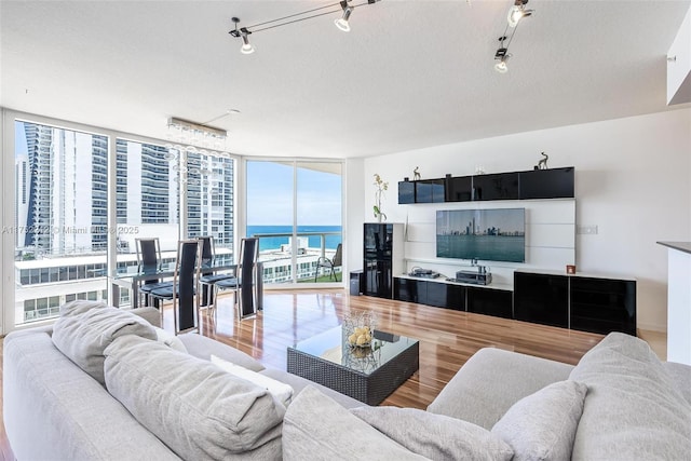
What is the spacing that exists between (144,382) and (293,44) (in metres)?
2.25

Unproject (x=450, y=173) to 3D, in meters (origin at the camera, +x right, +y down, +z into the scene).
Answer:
(1.69, -0.92, 5.16)

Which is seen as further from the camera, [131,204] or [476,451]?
[131,204]

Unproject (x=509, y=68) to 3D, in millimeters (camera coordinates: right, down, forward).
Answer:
(1365, -1352, 2684)

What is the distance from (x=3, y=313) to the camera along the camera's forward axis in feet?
11.9

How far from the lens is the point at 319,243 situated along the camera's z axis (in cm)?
643

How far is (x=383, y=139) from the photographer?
15.9 feet

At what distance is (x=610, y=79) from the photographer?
2865mm

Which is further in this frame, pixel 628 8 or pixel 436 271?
pixel 436 271

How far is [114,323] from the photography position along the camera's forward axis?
1.27 m

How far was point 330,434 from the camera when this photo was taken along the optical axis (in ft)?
2.27

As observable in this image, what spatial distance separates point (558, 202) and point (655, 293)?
146cm

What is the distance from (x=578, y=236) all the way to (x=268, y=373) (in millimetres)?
4316

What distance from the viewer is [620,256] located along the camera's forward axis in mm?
3963

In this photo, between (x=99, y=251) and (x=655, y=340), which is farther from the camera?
(x=99, y=251)

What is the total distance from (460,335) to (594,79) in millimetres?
2783

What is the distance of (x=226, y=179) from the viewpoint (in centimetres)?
593

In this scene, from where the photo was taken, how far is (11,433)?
146 cm

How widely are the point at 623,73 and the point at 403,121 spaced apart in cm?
207

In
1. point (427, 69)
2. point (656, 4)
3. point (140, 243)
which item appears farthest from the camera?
point (140, 243)

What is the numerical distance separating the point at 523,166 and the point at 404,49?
3071 millimetres

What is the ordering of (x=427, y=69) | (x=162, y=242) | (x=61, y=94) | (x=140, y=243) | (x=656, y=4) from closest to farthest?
1. (x=656, y=4)
2. (x=427, y=69)
3. (x=61, y=94)
4. (x=140, y=243)
5. (x=162, y=242)

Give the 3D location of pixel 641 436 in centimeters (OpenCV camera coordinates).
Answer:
(64, 45, 70)
